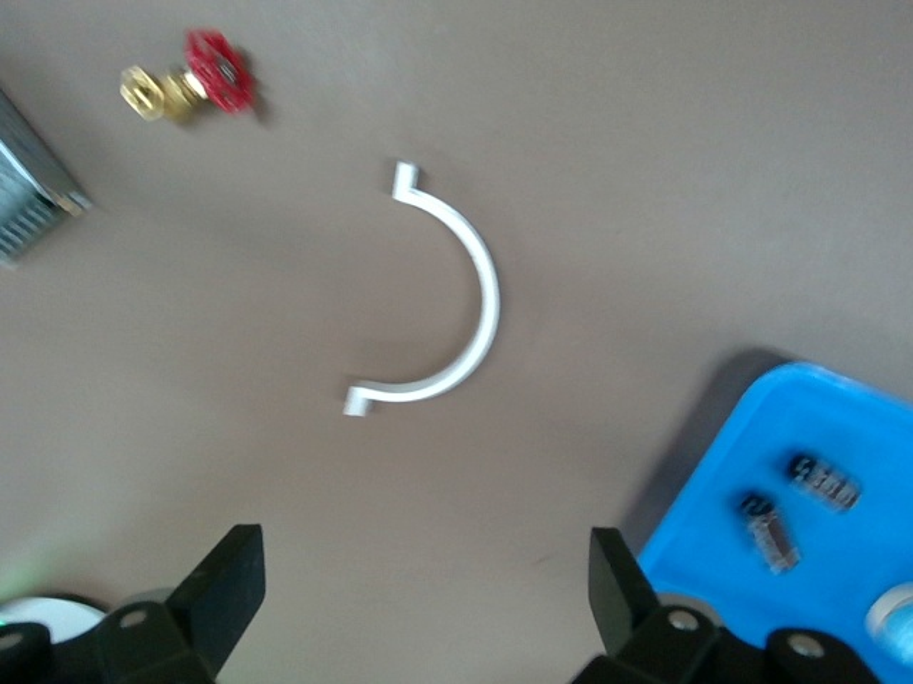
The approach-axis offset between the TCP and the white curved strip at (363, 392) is 27.1 centimetres.
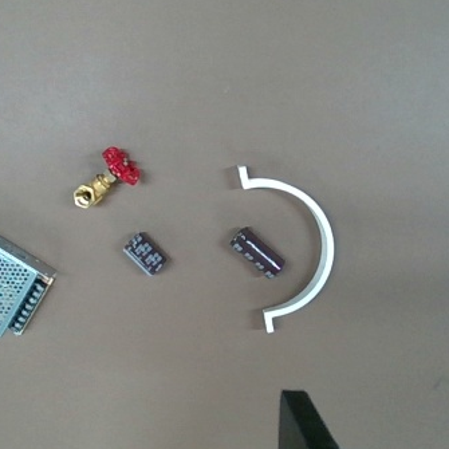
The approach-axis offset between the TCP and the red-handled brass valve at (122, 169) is 42.0 centimetres.
